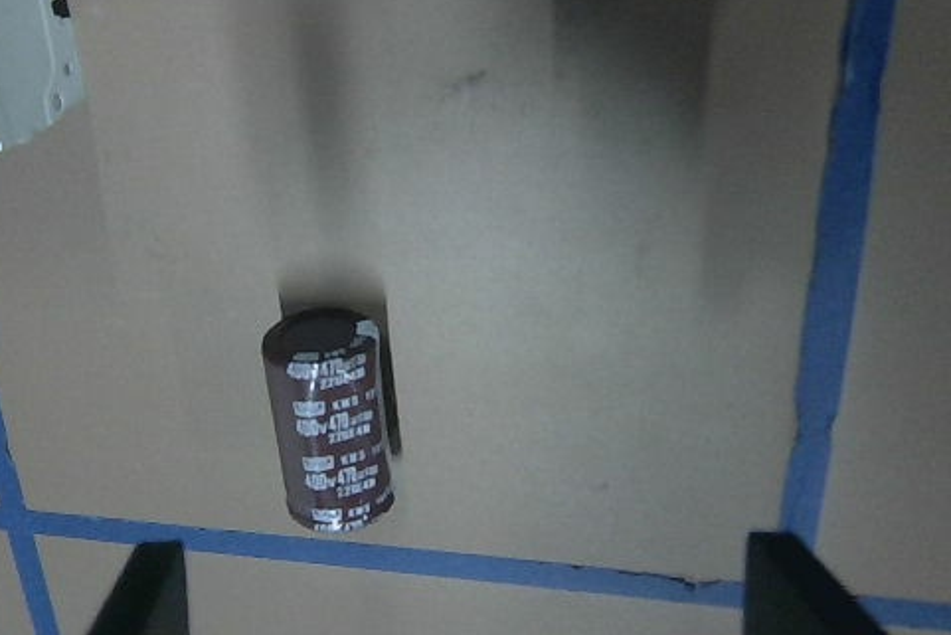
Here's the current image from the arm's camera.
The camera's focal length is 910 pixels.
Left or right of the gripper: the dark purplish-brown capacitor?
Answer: left
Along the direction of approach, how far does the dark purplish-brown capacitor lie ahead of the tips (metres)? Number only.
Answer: 0.063
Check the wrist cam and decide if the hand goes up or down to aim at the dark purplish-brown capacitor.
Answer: up
